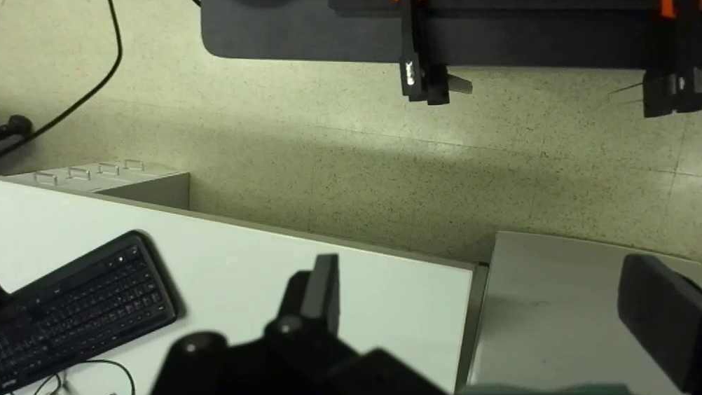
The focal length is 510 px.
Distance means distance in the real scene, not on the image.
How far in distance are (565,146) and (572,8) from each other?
976 millimetres

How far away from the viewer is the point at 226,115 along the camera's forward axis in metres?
1.638

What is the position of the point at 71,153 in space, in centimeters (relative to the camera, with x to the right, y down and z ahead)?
(-96.6, -15.2, 186.7)

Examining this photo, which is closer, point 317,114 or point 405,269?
point 405,269

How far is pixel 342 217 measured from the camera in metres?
1.560

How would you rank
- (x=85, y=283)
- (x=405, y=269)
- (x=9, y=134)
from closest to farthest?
1. (x=405, y=269)
2. (x=85, y=283)
3. (x=9, y=134)

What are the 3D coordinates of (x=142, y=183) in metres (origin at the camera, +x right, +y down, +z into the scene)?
(-0.579, -0.037, 1.482)

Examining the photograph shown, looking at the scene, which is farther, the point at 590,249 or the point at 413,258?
the point at 590,249

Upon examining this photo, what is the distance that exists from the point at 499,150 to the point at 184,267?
0.880 meters

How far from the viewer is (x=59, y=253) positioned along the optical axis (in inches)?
35.86

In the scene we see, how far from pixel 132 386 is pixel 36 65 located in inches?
55.17

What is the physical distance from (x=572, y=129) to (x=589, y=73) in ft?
0.457

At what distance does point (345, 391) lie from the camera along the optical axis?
0.089 m

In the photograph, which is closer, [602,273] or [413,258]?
[413,258]

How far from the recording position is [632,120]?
4.048ft

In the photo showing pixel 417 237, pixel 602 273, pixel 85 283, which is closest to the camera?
pixel 85 283

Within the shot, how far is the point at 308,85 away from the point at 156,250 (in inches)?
32.29

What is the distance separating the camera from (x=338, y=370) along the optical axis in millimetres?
93

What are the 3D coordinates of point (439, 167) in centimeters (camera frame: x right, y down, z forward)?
(24.9, -8.3, 142.8)

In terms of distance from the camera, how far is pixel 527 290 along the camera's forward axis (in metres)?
0.938

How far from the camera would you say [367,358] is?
0.096 metres

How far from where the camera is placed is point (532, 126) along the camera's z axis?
1.320 metres

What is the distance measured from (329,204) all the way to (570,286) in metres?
0.790
